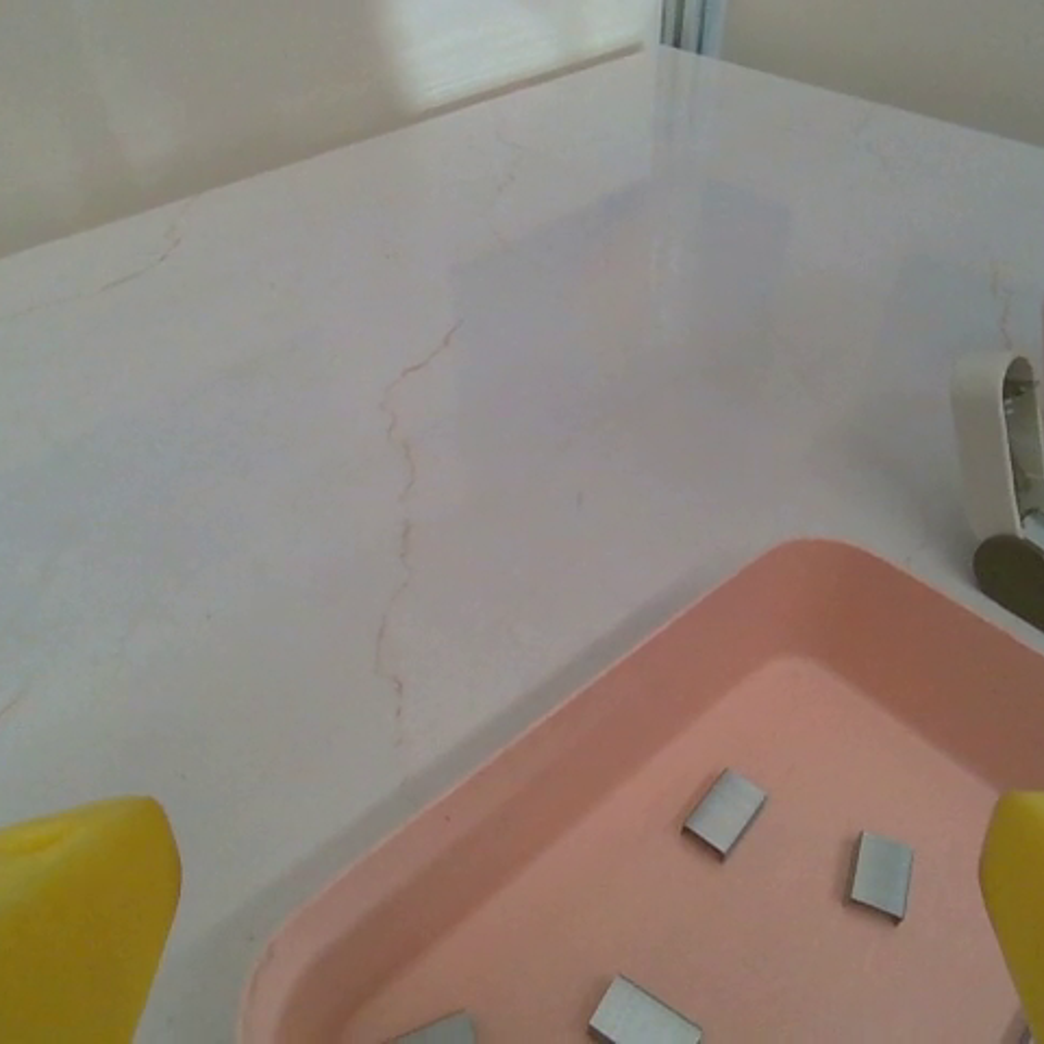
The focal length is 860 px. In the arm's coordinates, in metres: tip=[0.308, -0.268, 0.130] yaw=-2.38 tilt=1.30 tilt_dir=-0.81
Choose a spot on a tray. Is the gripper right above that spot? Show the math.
Tray: pixel (520, 751)
Where the gripper would land: below the picture
Offset right in the picture ≈ -0.011 m
Offset up in the picture ≈ 0.058 m
Picture right, in the arm's axes = (cos(yaw), sin(yaw)) = (cos(-2.38), sin(-2.38)) = (-0.724, -0.690)
Picture up, in the arm's axes = (-sin(yaw), cos(yaw)) = (0.690, -0.724)
Move = offset right * picture right + offset up * picture up = -0.011 * (-0.724, -0.690) + 0.058 * (0.690, -0.724) = (0.048, -0.034) m
New position = tip + move = (0.308, -0.268) + (0.048, -0.034) = (0.356, -0.302) m
Distance to move = sqrt(0.048^2 + (-0.034)^2) = 0.059 m
Lined up (within 0.02 m)? 0.059 >= 0.02, so no
